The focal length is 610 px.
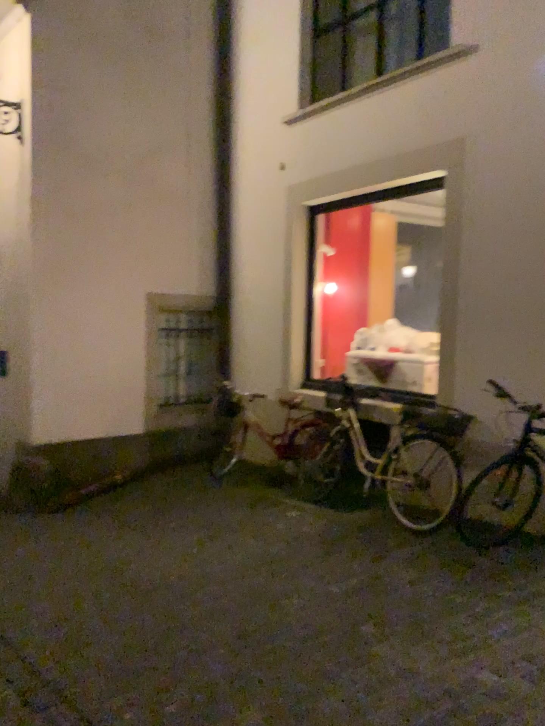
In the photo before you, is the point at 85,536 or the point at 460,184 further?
the point at 85,536

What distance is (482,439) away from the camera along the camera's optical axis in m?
4.42

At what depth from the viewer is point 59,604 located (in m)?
3.56

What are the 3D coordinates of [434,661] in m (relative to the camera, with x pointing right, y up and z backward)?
(0.72, -1.35, -2.69)

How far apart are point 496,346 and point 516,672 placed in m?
2.32

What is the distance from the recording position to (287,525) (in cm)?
478

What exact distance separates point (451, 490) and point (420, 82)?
319 centimetres

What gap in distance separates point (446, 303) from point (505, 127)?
1.31m

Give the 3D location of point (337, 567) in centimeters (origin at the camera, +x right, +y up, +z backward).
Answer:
(42, -135, -386)

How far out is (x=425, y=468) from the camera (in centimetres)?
464

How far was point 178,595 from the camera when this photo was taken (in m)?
3.56

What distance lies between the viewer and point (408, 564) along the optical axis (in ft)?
12.6

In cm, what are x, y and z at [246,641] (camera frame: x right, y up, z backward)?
(-12, -139, -296)

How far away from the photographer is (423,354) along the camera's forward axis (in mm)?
4953

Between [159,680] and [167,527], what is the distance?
2.32 meters

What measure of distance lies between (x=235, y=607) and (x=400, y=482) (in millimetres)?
1895

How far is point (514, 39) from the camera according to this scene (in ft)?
13.7

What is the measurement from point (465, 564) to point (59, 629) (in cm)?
239

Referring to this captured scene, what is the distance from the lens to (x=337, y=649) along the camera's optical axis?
2.84m
